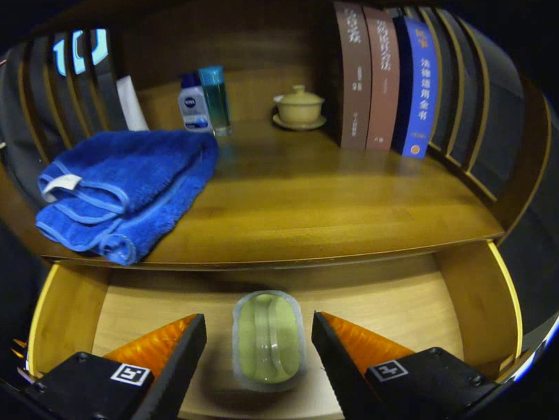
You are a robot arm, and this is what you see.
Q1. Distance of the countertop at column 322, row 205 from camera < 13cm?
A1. No.

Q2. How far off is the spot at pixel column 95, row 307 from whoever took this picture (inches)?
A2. ~7.8in.

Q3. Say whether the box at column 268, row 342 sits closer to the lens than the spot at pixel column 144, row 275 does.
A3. Yes.

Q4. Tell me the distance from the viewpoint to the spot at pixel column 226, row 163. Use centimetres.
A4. ~26.9cm.

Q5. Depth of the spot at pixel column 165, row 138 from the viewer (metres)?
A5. ~0.202m.

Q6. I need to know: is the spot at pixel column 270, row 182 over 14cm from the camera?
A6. Yes.

